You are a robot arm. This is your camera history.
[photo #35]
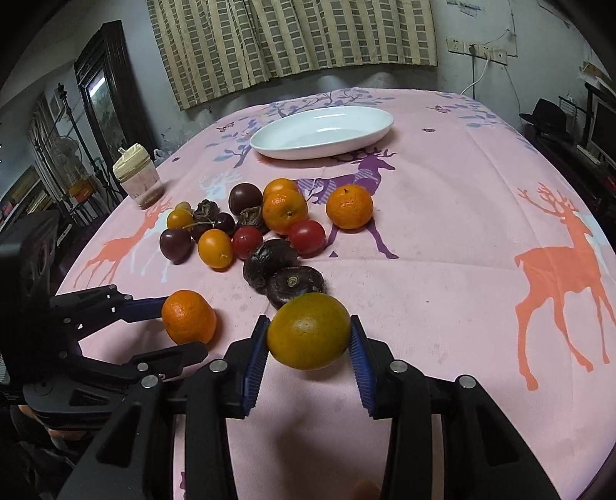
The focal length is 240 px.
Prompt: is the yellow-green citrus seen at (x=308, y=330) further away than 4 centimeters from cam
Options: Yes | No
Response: Yes

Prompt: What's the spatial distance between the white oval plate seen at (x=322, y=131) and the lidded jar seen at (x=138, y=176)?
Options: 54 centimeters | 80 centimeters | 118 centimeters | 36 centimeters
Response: 36 centimeters

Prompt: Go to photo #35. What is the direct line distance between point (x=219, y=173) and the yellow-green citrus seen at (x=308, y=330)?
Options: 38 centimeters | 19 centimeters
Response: 38 centimeters

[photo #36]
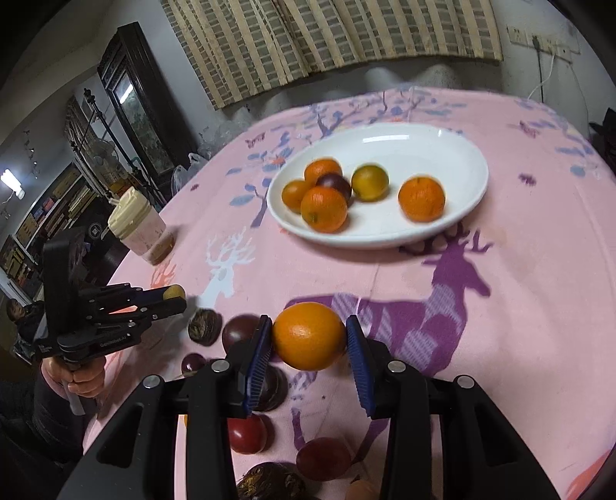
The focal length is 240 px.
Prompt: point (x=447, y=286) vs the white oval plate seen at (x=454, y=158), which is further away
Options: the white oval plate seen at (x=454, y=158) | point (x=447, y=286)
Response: the white oval plate seen at (x=454, y=158)

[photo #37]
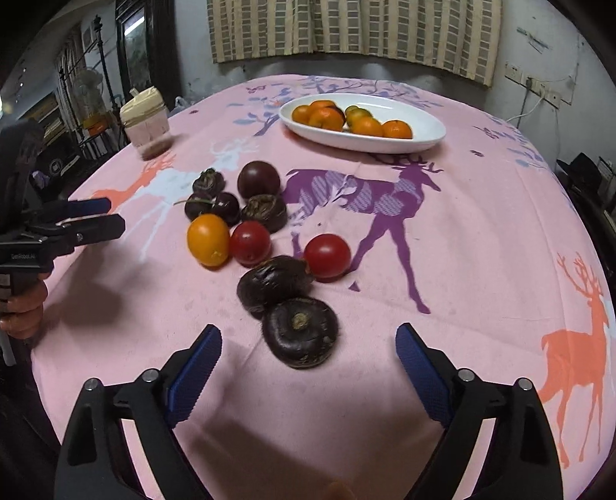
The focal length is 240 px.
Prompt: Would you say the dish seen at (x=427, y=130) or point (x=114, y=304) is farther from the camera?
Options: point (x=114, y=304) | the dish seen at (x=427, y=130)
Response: the dish seen at (x=427, y=130)

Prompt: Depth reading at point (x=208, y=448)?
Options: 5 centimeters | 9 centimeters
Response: 9 centimeters

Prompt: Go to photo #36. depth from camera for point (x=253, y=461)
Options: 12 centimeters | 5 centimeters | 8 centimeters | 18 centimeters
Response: 12 centimeters

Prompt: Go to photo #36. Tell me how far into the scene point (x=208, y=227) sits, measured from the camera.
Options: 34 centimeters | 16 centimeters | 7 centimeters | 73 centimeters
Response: 34 centimeters

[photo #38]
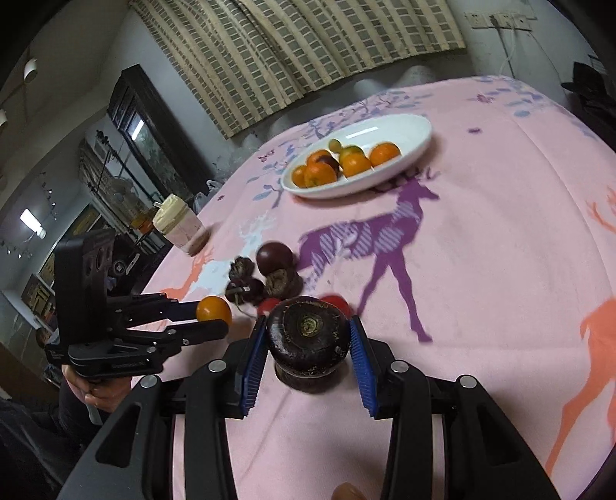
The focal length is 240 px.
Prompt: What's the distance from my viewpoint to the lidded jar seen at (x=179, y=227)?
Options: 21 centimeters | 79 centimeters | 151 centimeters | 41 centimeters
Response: 41 centimeters

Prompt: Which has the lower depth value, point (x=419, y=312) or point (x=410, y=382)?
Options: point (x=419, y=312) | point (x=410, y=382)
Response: point (x=410, y=382)

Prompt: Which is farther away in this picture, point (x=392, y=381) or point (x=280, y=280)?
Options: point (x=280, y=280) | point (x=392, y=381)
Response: point (x=280, y=280)

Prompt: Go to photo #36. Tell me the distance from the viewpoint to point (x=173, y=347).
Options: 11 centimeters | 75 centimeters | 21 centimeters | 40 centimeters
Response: 21 centimeters

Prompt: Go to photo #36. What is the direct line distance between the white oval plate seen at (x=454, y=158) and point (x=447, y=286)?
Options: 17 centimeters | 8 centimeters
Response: 17 centimeters

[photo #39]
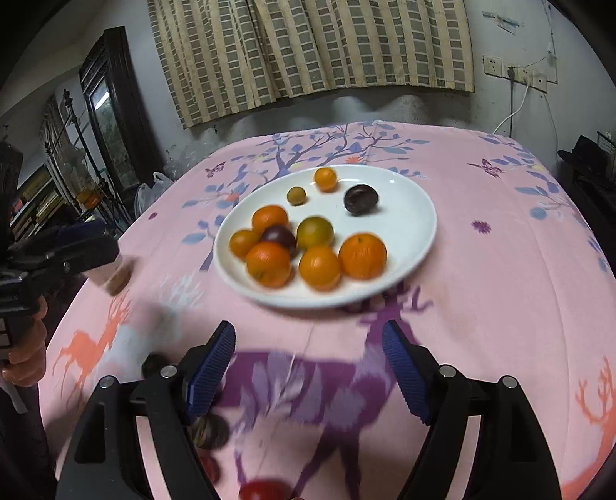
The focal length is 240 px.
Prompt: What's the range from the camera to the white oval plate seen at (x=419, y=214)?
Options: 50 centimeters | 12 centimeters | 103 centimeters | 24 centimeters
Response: 24 centimeters

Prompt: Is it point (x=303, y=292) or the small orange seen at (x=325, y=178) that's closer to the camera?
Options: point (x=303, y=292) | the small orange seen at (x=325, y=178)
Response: point (x=303, y=292)

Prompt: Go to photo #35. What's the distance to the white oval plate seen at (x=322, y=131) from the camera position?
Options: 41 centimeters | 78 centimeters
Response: 41 centimeters

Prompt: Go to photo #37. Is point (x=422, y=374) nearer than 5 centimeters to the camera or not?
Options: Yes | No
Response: No

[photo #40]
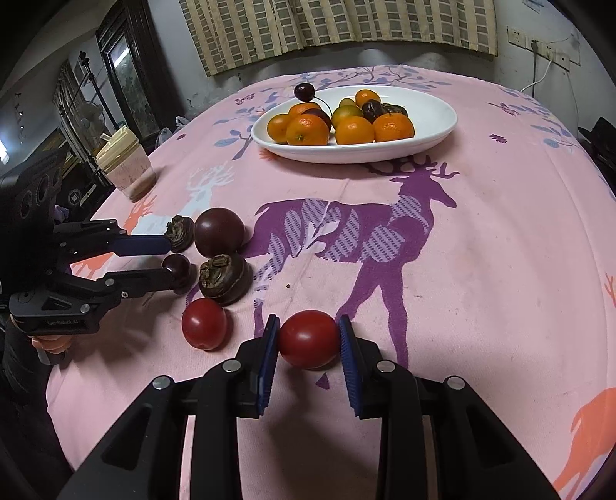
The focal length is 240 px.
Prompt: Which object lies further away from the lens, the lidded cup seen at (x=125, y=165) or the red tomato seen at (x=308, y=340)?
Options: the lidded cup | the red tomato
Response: the lidded cup

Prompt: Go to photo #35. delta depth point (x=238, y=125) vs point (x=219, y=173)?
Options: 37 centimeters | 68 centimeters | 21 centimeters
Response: 21 centimeters

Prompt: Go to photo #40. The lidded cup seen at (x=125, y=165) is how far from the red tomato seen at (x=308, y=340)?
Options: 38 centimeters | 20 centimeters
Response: 38 centimeters

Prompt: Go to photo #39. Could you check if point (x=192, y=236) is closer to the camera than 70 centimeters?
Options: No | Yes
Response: Yes

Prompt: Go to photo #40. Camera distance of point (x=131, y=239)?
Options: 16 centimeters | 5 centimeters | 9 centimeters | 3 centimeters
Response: 16 centimeters

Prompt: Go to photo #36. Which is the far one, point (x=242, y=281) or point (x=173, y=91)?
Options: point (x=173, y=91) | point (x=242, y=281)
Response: point (x=173, y=91)

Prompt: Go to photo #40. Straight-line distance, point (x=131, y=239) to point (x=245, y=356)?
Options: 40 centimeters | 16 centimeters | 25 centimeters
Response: 16 centimeters

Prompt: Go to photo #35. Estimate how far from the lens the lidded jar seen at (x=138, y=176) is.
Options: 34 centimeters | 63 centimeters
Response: 34 centimeters

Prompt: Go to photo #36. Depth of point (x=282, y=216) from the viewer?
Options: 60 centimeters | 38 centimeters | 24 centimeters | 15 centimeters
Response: 24 centimeters

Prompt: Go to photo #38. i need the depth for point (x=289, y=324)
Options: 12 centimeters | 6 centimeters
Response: 12 centimeters

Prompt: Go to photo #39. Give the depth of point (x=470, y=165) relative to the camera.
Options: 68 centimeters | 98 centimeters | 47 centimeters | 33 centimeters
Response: 33 centimeters

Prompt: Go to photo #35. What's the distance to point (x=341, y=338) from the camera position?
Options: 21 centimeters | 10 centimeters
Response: 10 centimeters

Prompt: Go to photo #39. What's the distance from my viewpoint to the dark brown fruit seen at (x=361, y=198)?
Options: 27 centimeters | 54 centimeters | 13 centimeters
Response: 27 centimeters

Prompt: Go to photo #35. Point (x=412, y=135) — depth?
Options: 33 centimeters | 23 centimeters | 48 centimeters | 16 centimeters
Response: 33 centimeters

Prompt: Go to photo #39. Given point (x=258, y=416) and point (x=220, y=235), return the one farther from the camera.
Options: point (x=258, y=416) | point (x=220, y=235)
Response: point (x=220, y=235)

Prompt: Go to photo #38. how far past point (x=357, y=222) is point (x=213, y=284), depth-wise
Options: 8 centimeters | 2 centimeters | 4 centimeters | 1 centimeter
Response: 8 centimeters

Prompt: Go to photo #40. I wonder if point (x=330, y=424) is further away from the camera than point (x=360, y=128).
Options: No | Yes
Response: No

